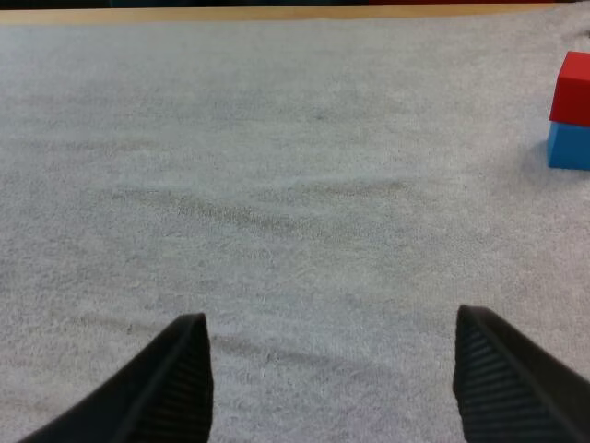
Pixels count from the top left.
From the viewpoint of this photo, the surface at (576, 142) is 43.8 centimeters away.
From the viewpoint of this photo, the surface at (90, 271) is 44.5 centimeters away.
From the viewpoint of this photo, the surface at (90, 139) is 56.8 centimeters away.
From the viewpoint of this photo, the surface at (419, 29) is 63.5 centimeters away.
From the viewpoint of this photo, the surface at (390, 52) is 61.1 centimeters away.
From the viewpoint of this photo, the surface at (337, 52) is 62.5 centimeters away.
